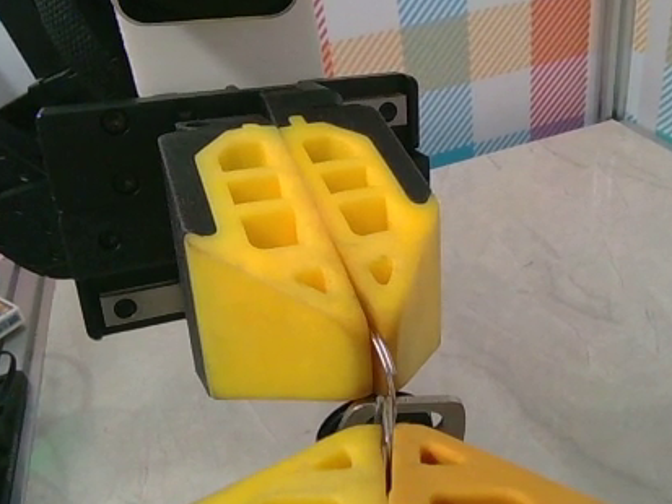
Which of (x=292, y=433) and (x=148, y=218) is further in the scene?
(x=292, y=433)

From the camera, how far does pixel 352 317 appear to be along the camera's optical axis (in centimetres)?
10.3

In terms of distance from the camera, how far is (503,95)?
0.819 metres

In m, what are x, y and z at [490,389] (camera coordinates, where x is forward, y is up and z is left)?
(0.479, -0.103, -0.117)

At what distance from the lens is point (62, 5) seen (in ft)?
0.659

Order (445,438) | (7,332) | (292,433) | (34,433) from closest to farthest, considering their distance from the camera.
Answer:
1. (445,438)
2. (292,433)
3. (34,433)
4. (7,332)

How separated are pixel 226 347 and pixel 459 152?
767 mm

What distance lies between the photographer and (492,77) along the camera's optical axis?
2.629 ft

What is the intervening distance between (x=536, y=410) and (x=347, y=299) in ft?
1.291

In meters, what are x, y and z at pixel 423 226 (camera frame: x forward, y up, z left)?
(0.121, 0.005, -0.017)

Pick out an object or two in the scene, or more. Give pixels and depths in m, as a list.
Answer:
- key (381,364): 0.103 m

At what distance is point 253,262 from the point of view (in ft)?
0.362

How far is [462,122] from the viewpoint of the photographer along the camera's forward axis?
82.4 cm

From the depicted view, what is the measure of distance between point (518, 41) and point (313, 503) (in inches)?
31.70

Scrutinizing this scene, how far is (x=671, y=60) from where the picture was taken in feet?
2.426

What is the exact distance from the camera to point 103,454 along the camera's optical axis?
48.9 cm

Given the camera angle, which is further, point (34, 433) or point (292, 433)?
point (34, 433)

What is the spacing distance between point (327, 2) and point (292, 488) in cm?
68.9
